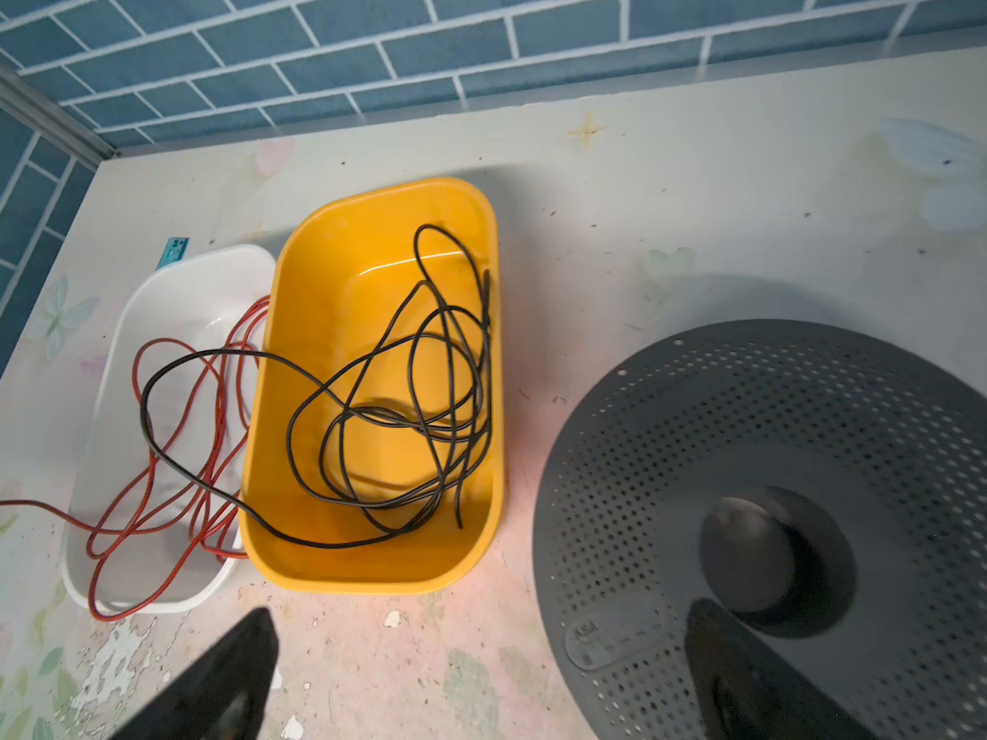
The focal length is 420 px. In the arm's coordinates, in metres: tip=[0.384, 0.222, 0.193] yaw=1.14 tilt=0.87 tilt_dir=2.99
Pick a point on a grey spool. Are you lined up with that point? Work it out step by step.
Grey spool: pixel (772, 417)
Where the gripper would land if lowered vertically: (548, 589)
Offset right in the picture ≈ 0.104 m
Offset up in the picture ≈ 0.066 m
Picture right, in the arm's axes = (cos(yaw), sin(yaw)) = (cos(1.14), sin(1.14)) = (0.418, 0.909)
Picture up, in the arm's axes = (-sin(yaw), cos(yaw)) = (-0.909, 0.418)
Move = offset right · picture right + offset up · picture up = 0.104 · (0.418, 0.909) + 0.066 · (-0.909, 0.418) = (-0.017, 0.122) m
Target = tip + move = (0.384, 0.222) + (-0.017, 0.122) = (0.367, 0.344) m
Distance to move = √((-0.017)² + 0.122²) = 0.123 m
Lined up (within 0.02 m)? 0.123 ≥ 0.02, so no
